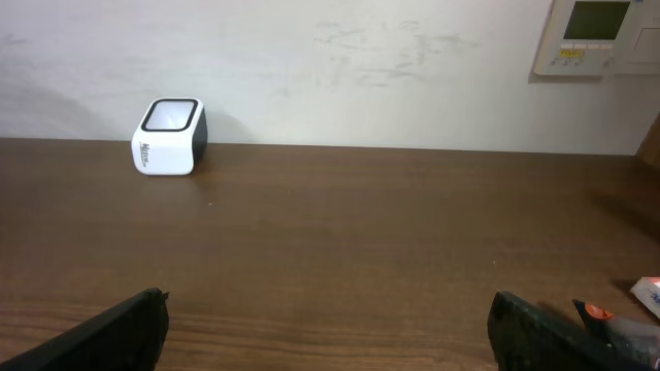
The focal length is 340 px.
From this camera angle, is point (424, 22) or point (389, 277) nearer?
point (389, 277)

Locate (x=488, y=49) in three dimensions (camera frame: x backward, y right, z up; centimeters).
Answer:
(-54.4, 26.4, 22.0)

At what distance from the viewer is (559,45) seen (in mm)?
530

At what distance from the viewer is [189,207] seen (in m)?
0.442

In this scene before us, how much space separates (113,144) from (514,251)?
0.674 metres

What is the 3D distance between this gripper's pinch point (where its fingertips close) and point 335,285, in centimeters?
24.0

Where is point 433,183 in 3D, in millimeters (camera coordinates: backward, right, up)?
(-510, 163, 0)

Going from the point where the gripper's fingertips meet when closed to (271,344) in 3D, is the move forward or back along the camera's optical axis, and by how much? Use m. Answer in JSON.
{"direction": "forward", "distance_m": 0.176}

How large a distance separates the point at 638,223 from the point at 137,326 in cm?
57.0

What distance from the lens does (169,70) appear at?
578 mm

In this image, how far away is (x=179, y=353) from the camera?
0.262 m

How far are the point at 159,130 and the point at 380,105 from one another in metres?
0.365

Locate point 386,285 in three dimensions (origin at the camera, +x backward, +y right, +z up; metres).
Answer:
(-0.327, 0.058, -0.100)

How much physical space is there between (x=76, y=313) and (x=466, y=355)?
1.098 ft

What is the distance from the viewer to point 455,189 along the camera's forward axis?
49.6 cm

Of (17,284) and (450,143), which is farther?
(450,143)

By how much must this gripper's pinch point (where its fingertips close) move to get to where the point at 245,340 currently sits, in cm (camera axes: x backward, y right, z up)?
(-17.9, -6.6, -9.4)

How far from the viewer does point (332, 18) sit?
53.1 cm

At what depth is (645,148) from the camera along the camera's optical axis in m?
0.604

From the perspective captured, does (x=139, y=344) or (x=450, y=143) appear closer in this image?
(x=139, y=344)

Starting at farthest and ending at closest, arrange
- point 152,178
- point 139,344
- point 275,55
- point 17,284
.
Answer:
1. point 275,55
2. point 152,178
3. point 17,284
4. point 139,344

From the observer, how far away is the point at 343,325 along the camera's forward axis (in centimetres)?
28.8

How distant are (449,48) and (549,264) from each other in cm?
36.3

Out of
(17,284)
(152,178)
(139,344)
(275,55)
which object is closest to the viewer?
(139,344)

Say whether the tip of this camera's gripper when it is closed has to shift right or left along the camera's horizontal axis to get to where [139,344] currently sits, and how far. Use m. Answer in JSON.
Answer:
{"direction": "left", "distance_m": 0.046}

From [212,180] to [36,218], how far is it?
0.711 feet

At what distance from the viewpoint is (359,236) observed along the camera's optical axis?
395mm
